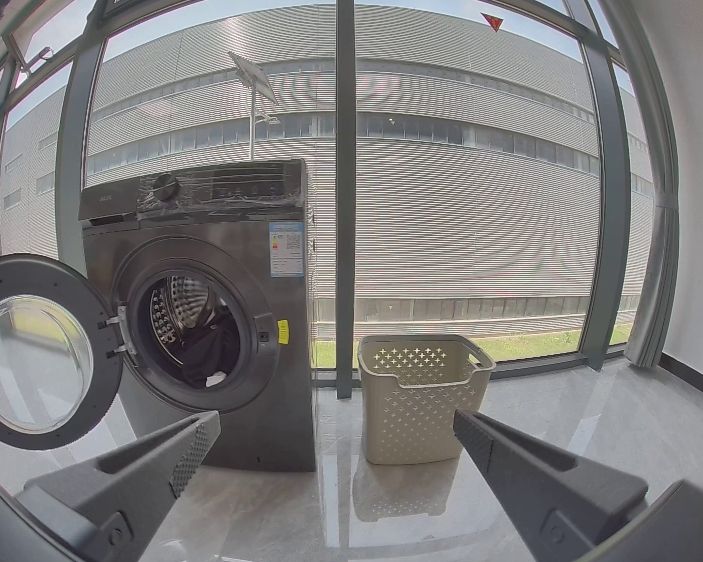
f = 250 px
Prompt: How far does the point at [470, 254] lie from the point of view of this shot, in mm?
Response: I'd estimate 1043 millimetres.

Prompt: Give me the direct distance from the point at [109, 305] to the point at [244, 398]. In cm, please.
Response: 42.2 centimetres

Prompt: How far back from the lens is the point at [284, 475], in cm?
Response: 61.3 centimetres or so.

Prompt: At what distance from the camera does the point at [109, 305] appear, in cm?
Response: It's roughly 46.7 centimetres from the lens.

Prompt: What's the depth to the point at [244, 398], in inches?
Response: Looks like 21.7 inches.

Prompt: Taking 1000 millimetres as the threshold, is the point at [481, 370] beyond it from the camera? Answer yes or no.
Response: No

